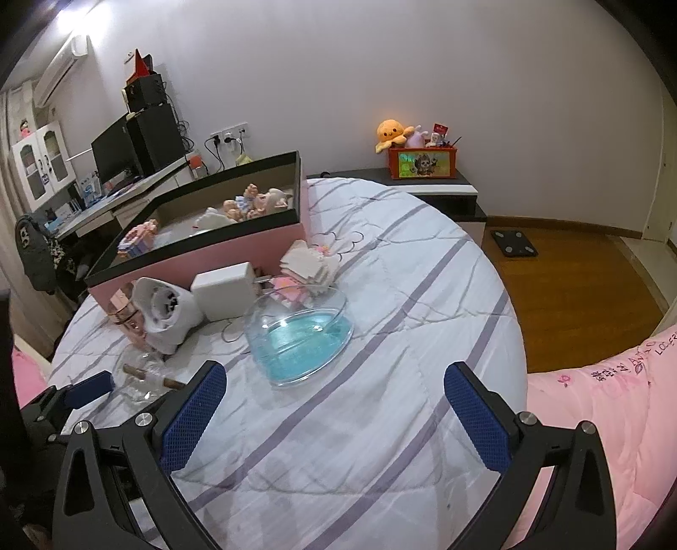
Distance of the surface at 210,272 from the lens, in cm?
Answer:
Estimated at 19.6 cm.
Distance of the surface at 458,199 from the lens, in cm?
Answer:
Estimated at 102.5 cm.
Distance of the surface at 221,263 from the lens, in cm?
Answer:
Estimated at 22.2 cm.
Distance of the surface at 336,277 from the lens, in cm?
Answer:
Estimated at 21.6 cm.
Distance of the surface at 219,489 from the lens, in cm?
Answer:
Estimated at 10.3 cm.
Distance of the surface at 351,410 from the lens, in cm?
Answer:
Estimated at 13.2 cm.
